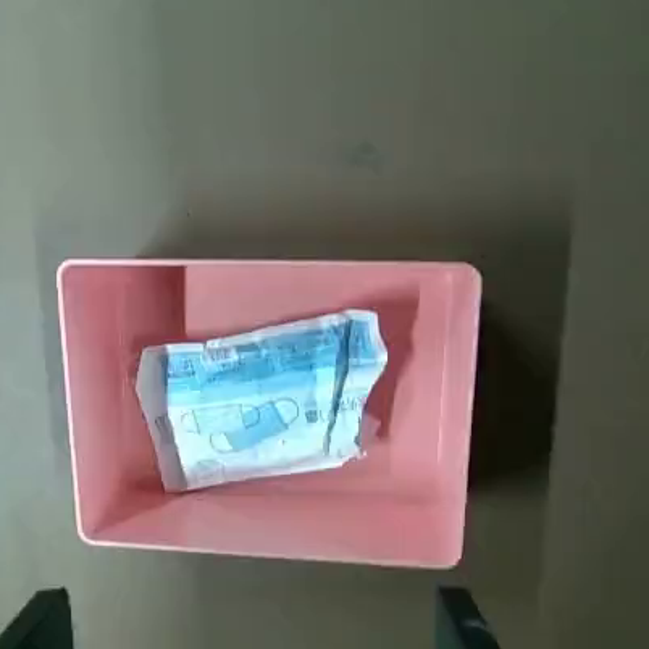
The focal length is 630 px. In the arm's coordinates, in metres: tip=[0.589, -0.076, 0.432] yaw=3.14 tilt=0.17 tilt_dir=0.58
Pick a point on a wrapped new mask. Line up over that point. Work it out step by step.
Wrapped new mask: pixel (267, 401)
Where the gripper would land: (348, 341)
Gap right in the picture ≈ -0.073 m
Gap up in the picture ≈ -0.056 m
Picture right, in the arm's axes = (cos(yaw), sin(yaw)) = (cos(3.14), sin(3.14)) = (-1.000, 0.002)
Picture up, in the arm's axes = (-sin(yaw), cos(yaw)) = (-0.002, -1.000)
Move = gap right × picture right + gap up × picture up = -0.073 × (-1.000, 0.002) + (-0.056) × (-0.002, -1.000) = (0.073, 0.056) m
Target = tip + move = (0.589, -0.076) + (0.073, 0.056) = (0.662, -0.020) m
Distance to move = √(0.073² + 0.056²) = 0.092 m
Lined up already (within 0.02 m)? 0.092 ≥ 0.02, so no
